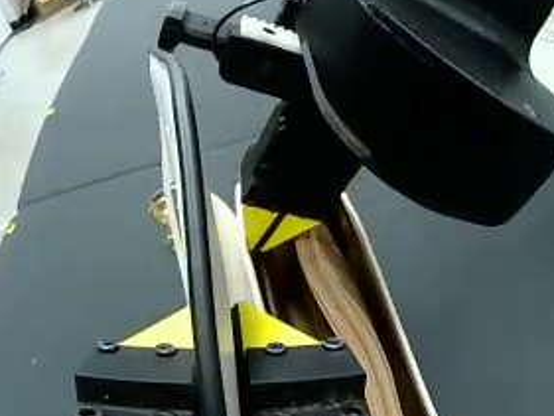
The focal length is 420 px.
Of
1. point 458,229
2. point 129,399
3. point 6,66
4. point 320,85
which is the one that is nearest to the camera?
point 129,399

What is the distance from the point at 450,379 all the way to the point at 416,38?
0.264 m

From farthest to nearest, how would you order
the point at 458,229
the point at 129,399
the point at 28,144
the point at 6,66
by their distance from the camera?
the point at 6,66 > the point at 28,144 > the point at 458,229 > the point at 129,399

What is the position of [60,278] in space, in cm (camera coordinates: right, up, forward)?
(-22.3, -8.0, 39.2)

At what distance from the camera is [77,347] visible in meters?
0.336

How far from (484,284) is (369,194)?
13.9 cm

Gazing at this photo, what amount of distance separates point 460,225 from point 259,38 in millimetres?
283

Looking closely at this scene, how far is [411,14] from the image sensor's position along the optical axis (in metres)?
0.080

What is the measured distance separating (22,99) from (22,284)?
9.966 ft

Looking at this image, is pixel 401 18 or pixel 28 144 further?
pixel 28 144

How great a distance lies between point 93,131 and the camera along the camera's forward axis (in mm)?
565

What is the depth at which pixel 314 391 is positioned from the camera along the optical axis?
8.4cm

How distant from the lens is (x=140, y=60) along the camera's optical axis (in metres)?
0.686

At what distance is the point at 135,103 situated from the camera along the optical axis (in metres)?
0.586

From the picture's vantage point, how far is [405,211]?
364mm

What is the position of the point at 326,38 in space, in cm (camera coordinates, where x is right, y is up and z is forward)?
(1.3, 4.2, 9.8)

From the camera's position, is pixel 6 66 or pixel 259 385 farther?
pixel 6 66

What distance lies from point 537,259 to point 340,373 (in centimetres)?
29.8

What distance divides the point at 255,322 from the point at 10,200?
2266mm

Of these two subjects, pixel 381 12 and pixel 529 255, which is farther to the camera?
pixel 529 255

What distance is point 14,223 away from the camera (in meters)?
0.465

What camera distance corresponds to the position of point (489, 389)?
25.0cm

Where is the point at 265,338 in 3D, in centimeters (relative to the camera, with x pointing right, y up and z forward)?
(-0.2, -3.3, 10.1)
